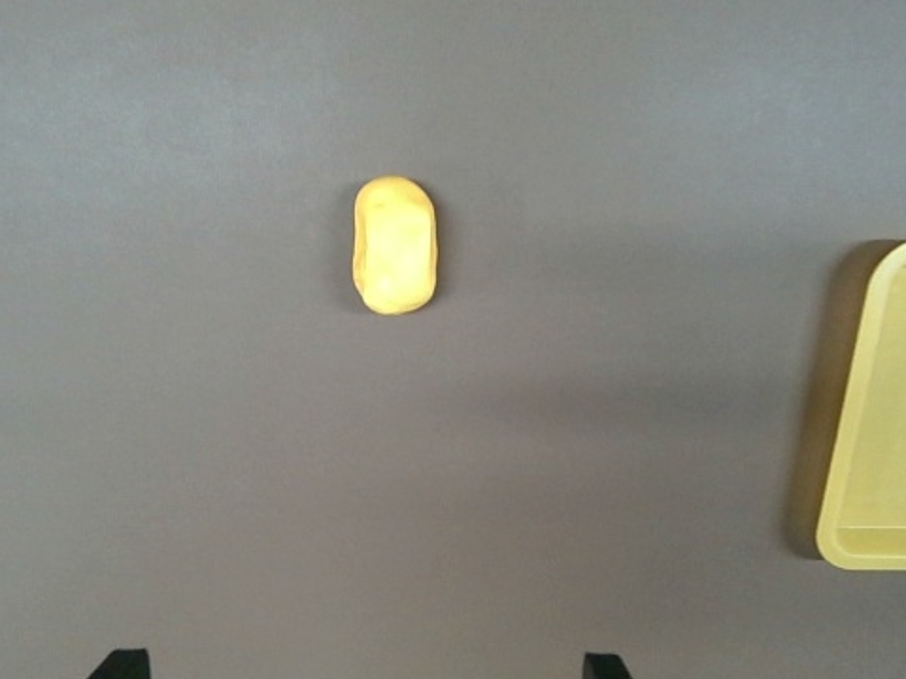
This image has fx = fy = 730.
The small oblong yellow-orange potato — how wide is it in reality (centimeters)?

5.2 cm.

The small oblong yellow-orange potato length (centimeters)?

9.0 cm.

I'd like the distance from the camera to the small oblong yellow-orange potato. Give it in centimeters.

47.3 cm.

